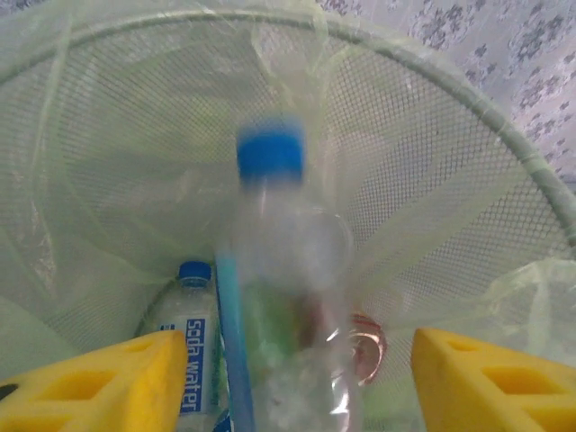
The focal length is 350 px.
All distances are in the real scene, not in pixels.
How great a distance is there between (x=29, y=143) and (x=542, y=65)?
0.481 meters

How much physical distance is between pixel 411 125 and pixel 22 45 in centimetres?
19.4

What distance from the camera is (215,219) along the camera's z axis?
33.2 centimetres

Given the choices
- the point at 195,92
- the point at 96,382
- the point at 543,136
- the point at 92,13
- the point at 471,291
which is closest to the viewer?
the point at 96,382

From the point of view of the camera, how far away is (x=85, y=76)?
169 millimetres

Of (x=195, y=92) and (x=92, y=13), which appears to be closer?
(x=92, y=13)

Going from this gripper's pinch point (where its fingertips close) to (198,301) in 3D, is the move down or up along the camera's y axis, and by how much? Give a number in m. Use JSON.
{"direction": "down", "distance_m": 0.047}

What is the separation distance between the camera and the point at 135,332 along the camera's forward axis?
1.011 ft

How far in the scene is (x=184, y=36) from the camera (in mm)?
192

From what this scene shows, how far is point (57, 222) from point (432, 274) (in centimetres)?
22.4

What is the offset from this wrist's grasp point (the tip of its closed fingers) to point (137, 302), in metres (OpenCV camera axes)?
(-0.136, 0.040, 0.212)

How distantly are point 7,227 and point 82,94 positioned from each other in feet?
0.233

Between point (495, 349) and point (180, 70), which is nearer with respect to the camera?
point (495, 349)

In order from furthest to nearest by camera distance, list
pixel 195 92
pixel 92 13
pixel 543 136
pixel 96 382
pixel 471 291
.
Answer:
pixel 543 136
pixel 195 92
pixel 471 291
pixel 92 13
pixel 96 382

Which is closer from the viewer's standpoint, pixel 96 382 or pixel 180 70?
pixel 96 382

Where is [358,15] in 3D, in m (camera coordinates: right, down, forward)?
(0.059, -0.178, 0.311)

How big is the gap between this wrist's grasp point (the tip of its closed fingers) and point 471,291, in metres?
0.150

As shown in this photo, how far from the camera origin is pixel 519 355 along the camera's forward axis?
72 mm

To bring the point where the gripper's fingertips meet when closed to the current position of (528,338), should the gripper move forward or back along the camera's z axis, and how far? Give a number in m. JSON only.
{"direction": "forward", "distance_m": 0.041}

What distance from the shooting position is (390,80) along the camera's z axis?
208 millimetres

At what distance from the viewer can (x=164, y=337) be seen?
8.4 cm

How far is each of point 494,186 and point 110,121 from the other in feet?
0.686

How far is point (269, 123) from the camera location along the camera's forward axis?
0.818ft

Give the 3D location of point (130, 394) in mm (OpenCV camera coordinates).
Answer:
(-31, 34, 66)

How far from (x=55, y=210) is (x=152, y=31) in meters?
0.105

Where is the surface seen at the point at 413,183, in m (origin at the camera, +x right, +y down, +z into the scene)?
(0.077, -0.021, 0.223)

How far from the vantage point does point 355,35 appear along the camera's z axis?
20.1cm
